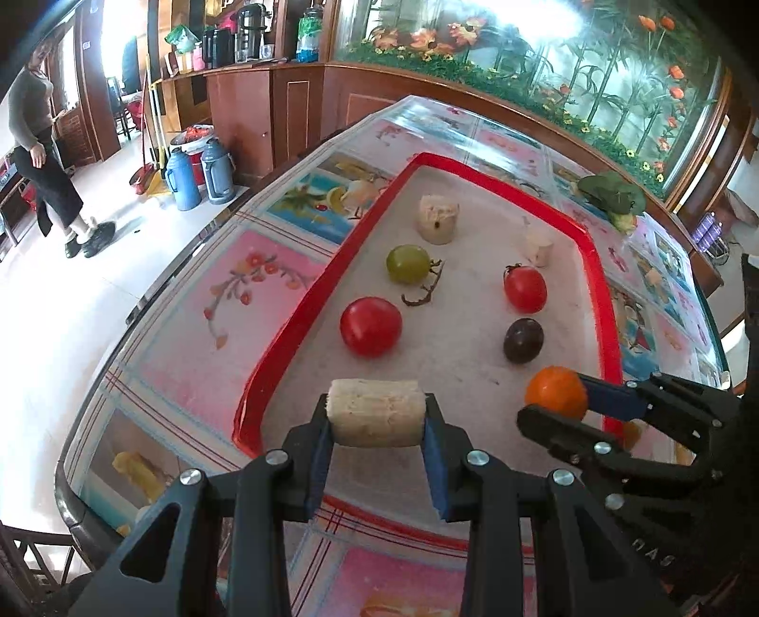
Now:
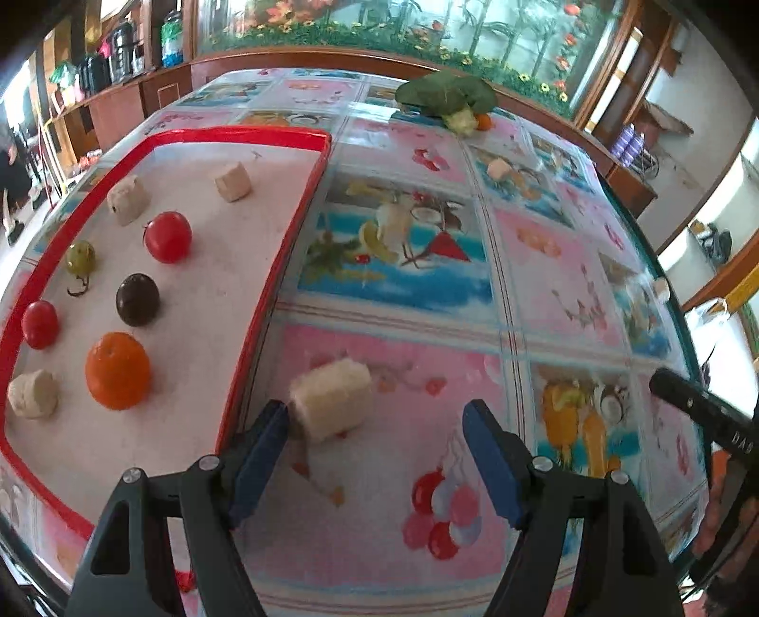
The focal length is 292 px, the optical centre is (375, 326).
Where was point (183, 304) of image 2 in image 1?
[543, 352]
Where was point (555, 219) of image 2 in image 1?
[676, 319]
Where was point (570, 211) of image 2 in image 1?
[682, 312]
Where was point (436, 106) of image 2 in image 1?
[609, 203]
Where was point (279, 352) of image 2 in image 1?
hidden
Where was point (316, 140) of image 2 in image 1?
[576, 231]
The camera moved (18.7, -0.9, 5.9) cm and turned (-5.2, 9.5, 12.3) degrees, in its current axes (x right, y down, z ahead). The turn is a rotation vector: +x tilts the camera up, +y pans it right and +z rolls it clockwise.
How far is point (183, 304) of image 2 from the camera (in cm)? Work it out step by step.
Match in image 1: (543, 352)
Lens distortion: too large to triangulate
Depth by eye ≈ 13.3 cm
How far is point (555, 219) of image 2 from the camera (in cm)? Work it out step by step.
Match in image 1: (676, 319)
Lens distortion: too large to triangulate
Depth by eye ≈ 25.7 cm
